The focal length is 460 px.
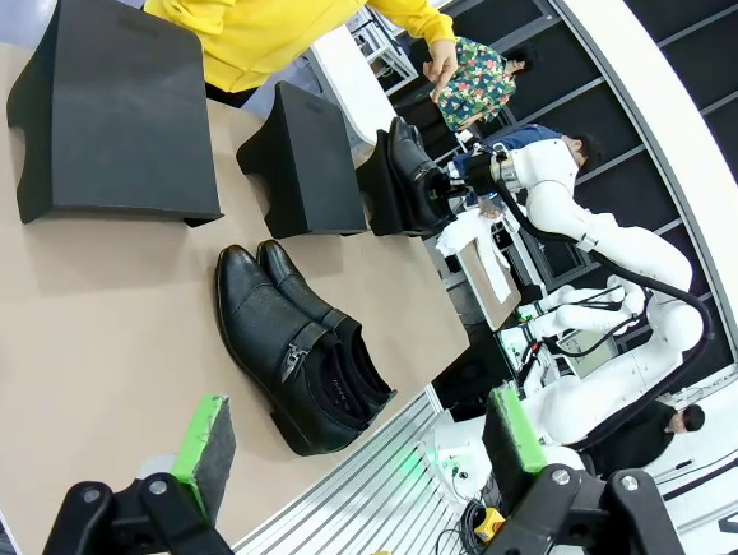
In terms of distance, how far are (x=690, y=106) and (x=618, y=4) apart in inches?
54.69

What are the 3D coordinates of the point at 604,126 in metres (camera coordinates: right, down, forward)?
(2.612, -1.657, 4.473)

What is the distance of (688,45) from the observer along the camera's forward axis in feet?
11.980

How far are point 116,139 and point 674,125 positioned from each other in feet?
16.722

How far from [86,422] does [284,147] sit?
475 mm

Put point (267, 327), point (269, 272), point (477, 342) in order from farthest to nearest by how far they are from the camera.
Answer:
point (477, 342) → point (269, 272) → point (267, 327)

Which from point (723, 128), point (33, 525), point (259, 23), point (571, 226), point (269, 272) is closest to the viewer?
point (33, 525)

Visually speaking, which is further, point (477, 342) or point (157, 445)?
point (477, 342)

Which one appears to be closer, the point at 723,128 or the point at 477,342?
the point at 477,342

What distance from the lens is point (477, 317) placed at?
2362mm

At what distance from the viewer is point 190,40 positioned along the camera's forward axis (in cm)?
49.2

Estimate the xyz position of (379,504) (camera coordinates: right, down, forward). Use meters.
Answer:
(0.021, 0.438, 0.821)

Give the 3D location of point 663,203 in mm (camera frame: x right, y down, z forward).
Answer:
(3166, -788, 4229)

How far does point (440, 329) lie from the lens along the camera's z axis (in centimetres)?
112.1

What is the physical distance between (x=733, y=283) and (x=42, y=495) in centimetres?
523.3

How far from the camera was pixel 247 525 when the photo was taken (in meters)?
0.409

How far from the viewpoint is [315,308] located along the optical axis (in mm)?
574

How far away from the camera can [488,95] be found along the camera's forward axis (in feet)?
10.673

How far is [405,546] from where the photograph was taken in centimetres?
82.6

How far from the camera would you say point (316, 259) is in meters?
0.761

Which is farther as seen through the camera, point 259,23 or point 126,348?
point 259,23

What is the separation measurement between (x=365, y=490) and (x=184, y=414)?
50.7 centimetres

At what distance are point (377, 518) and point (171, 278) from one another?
0.604m
